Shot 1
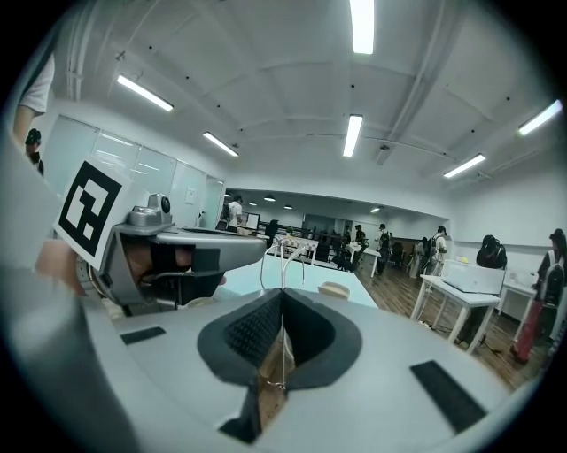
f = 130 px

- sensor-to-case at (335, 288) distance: 0.65 m
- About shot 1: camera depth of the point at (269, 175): 4.30 m
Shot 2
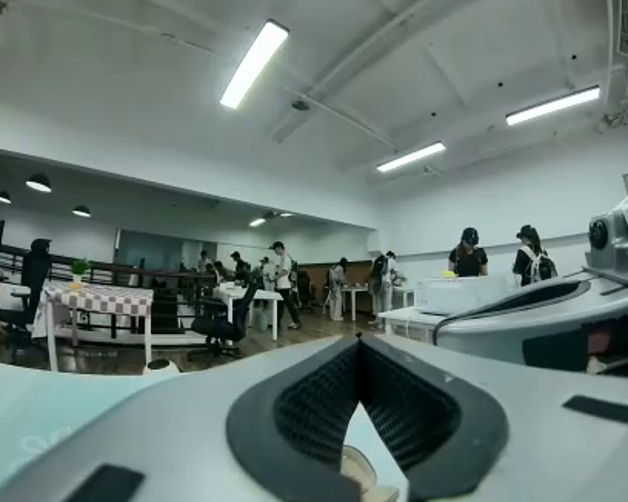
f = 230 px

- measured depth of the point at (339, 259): 5.67 m
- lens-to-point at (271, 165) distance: 3.76 m
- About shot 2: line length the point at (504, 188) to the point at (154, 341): 5.55 m
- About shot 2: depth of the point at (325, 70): 2.38 m
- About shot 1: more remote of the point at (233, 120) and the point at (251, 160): the point at (251, 160)
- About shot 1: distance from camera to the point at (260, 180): 4.39 m
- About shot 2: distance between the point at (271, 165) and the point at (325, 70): 1.79 m
